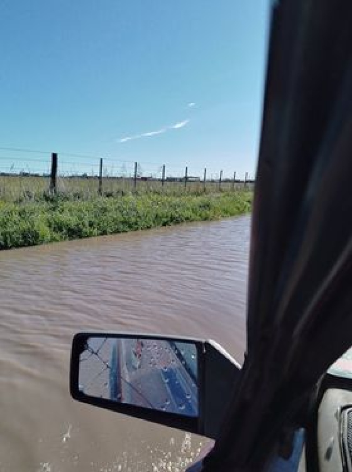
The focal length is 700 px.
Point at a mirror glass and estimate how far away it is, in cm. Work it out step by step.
Position in the image: (141, 372)
Edge pixels: (80, 361), (197, 382)
Apparent span = √((197 − 80)² + (382 − 361)²) = 119 px
Actual span ≈ 16.3 cm
Depth = focal length × actual span ÷ apparent span = 700 × 16.3 ÷ 119 = 95.9 cm
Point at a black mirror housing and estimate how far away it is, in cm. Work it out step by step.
Position in the image: (155, 378)
Edge pixels: (71, 361), (231, 393)
Apparent span = √((231 − 71)² + (393 − 361)²) = 163 px
Actual span ≈ 21.5 cm
Depth = focal length × actual span ÷ apparent span = 700 × 21.5 ÷ 163 = 92.3 cm
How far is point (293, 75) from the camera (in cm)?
52.8
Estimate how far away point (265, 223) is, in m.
0.563
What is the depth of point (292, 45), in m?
0.522
